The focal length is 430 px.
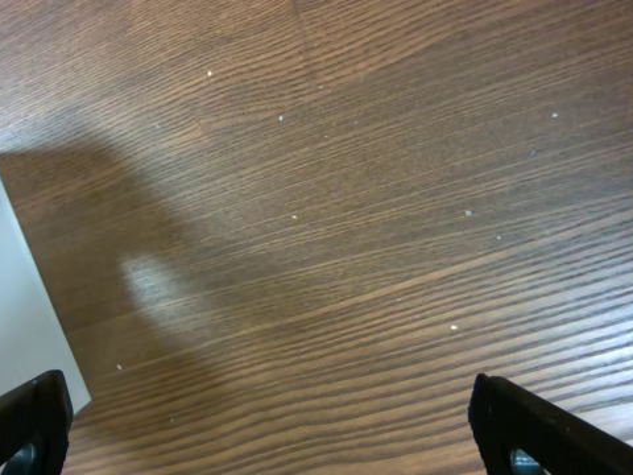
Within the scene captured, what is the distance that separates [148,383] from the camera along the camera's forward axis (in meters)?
0.281

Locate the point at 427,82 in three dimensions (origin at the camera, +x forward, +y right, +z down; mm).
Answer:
(243, 61, -86)

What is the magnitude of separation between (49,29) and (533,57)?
11.32 inches

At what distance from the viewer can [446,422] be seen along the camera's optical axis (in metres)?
0.267

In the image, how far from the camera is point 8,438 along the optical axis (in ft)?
0.223

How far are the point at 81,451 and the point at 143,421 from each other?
0.057m

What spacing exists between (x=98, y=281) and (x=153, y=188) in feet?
0.248

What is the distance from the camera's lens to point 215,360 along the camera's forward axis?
275 mm

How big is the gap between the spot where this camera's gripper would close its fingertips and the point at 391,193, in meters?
0.176

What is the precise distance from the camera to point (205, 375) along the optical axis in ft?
0.908

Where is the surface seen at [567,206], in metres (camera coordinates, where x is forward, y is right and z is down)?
(0.245, 0.137, -0.017)

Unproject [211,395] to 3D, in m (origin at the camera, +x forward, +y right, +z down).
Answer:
(0.279, -0.070, 0.104)

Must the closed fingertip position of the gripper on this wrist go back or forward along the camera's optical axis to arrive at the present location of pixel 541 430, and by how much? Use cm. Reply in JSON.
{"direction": "back", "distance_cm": 1.8}

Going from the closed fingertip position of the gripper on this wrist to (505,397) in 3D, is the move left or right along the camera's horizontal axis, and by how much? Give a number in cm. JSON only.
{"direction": "right", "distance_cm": 4.5}

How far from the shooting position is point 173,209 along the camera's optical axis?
0.264m

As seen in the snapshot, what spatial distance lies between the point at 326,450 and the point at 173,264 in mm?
155

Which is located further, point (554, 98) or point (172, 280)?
point (172, 280)

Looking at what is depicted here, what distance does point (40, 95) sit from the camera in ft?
0.859

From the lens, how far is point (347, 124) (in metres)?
0.249

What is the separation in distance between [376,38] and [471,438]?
0.242 meters

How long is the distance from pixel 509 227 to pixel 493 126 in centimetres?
5.7

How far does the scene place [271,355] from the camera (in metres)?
0.271

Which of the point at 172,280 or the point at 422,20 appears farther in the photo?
the point at 172,280

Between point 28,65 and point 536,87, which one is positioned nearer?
point 536,87

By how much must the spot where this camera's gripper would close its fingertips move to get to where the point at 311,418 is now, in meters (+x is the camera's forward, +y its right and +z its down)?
(0.180, 0.005, 0.082)
